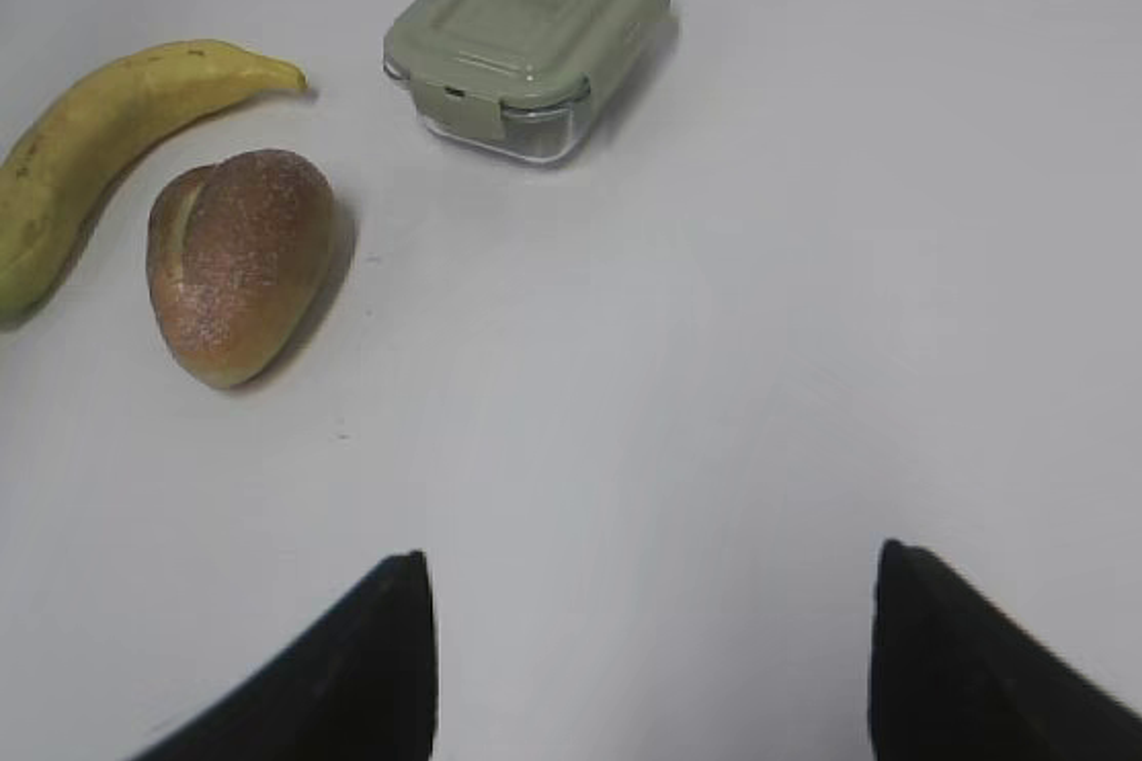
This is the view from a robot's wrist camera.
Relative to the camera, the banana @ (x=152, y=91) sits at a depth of 19.4 in.
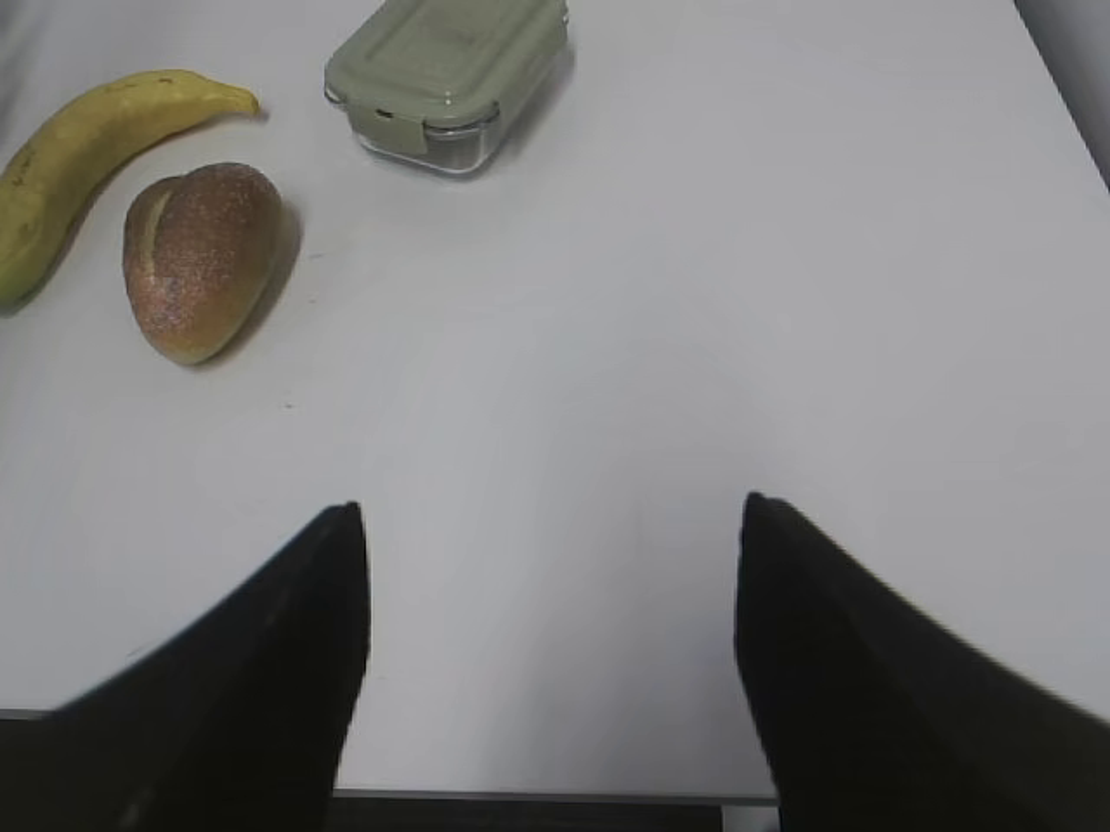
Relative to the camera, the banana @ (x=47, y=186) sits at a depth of 17.7 in.
